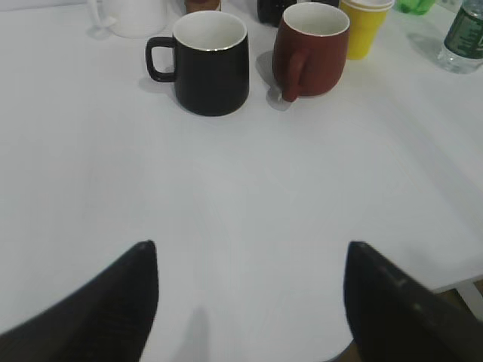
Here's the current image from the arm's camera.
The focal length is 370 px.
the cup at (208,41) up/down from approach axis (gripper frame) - Up 0.06m.
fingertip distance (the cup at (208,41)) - 0.37m.
